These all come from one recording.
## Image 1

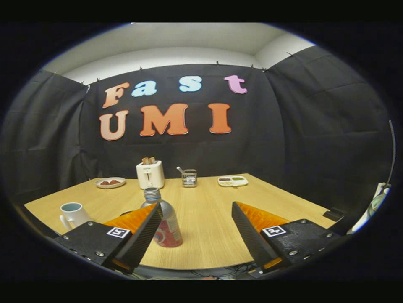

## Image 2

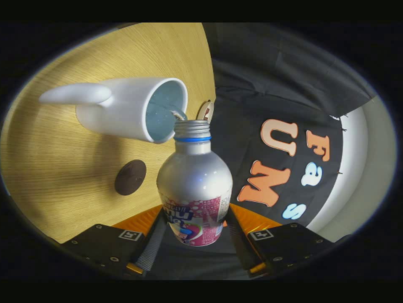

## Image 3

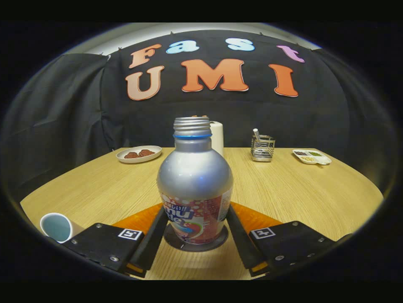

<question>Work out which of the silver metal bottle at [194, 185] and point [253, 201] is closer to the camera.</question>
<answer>The silver metal bottle at [194, 185]</answer>
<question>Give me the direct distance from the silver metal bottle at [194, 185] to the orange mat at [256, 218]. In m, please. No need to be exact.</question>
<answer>0.07 m</answer>
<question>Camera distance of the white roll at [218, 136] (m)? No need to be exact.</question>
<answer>0.53 m</answer>
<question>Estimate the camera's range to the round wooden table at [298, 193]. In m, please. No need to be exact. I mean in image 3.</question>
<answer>0.27 m</answer>
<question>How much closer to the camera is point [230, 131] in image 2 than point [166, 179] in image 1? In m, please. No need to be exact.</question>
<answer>0.22 m</answer>
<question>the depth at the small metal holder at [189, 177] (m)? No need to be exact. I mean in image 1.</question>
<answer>0.78 m</answer>
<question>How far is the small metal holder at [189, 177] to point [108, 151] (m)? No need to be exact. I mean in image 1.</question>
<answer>0.81 m</answer>
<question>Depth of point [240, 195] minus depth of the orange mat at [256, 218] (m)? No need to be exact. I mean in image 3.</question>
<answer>0.20 m</answer>
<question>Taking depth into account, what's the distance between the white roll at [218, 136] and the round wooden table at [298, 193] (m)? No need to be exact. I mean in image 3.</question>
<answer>0.38 m</answer>
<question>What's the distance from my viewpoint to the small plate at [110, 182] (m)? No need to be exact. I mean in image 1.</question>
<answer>0.75 m</answer>
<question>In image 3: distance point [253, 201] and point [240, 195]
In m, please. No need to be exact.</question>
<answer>0.04 m</answer>
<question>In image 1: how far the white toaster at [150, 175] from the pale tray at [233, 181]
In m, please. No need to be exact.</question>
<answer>0.49 m</answer>
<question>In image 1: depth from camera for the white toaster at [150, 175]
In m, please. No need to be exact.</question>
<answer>0.71 m</answer>
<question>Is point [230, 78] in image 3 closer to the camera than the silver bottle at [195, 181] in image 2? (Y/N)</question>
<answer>N</answer>
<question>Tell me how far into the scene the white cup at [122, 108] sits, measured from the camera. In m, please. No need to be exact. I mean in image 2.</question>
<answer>0.08 m</answer>
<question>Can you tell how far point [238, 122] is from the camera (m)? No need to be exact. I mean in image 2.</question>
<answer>0.80 m</answer>
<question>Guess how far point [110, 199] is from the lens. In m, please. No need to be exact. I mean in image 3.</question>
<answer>0.27 m</answer>
